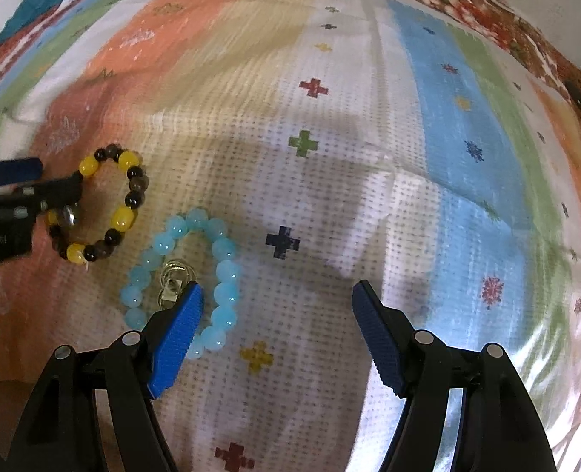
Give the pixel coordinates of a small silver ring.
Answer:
[67, 215]

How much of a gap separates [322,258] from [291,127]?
7.8 centimetres

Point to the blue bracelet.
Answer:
(202, 280)

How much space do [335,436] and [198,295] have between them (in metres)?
0.094

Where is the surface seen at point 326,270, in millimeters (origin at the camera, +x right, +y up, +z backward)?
(17, -17, -124)

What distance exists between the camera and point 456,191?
150 mm

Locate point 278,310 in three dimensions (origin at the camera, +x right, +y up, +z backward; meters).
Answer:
(-0.006, -0.035, -0.117)

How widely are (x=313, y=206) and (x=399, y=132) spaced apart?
8.7 centimetres

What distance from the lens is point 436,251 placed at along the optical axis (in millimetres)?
130

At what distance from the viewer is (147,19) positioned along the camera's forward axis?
18.4cm

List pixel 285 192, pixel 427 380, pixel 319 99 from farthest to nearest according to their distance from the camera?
pixel 319 99 > pixel 285 192 > pixel 427 380

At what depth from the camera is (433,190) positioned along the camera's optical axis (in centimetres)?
13.6

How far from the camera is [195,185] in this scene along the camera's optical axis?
13.2 centimetres

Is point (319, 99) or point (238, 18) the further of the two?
point (238, 18)

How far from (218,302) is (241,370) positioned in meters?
0.034

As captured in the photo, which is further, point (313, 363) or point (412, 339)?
point (313, 363)

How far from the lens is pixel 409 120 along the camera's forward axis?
163 mm

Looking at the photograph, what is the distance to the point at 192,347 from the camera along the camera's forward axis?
10.7 centimetres

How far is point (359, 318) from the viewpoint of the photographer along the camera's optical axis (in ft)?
0.353
